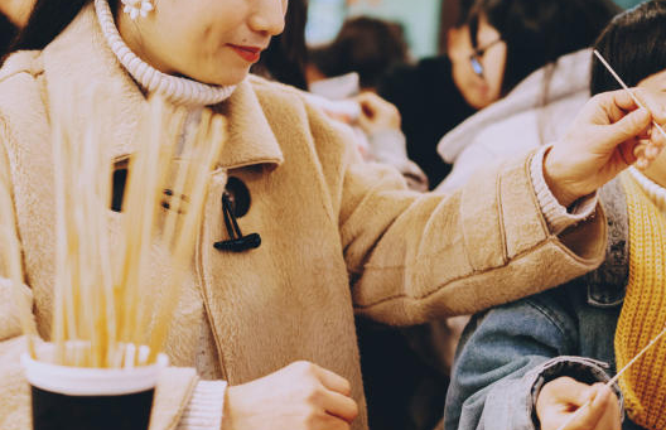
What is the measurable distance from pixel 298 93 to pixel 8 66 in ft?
1.44

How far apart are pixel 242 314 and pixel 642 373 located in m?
0.52

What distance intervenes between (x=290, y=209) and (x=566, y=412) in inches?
20.0

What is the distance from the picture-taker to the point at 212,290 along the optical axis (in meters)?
1.29

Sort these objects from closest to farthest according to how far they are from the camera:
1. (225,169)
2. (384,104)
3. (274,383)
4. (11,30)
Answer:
(274,383), (225,169), (384,104), (11,30)

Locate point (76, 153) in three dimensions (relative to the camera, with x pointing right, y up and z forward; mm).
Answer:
(-188, 46, 766)

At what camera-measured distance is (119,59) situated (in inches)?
52.4

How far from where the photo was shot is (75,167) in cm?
76

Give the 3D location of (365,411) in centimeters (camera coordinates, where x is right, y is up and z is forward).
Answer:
(4, -27, 147)

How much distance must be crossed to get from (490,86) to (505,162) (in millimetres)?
1296

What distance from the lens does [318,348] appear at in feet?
4.65

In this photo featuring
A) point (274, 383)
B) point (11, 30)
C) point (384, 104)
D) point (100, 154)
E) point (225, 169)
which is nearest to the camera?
point (100, 154)

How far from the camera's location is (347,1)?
10588 millimetres

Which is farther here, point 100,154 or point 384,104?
point 384,104

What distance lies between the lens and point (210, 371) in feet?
4.32

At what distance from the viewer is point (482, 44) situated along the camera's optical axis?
2.70 meters

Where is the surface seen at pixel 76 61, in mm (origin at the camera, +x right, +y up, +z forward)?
(-325, 195, 1313)

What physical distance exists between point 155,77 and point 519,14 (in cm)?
127

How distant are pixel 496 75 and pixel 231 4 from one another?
137 cm

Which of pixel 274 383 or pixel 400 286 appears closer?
pixel 274 383

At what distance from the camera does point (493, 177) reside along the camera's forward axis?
1357 mm

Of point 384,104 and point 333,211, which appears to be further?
point 384,104

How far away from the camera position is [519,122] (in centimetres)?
230
